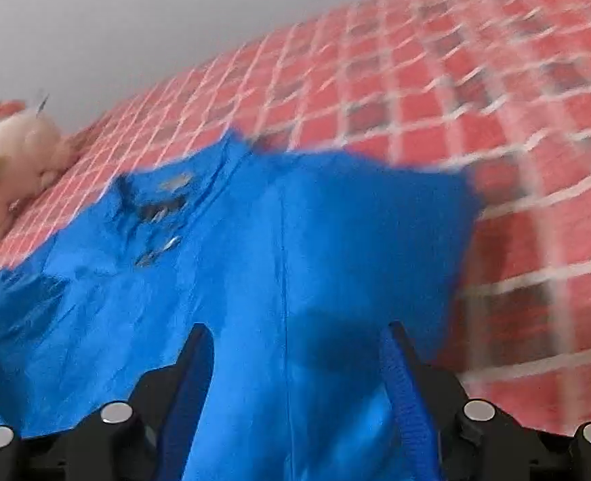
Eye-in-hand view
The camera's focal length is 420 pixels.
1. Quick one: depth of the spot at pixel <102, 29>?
approximately 99.9 cm
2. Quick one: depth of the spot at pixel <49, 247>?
approximately 42.7 cm
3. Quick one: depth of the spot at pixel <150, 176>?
approximately 42.6 cm
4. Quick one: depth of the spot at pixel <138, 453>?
approximately 6.9 cm
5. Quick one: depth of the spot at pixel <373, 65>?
approximately 39.5 cm
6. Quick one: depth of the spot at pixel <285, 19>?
approximately 91.2 cm
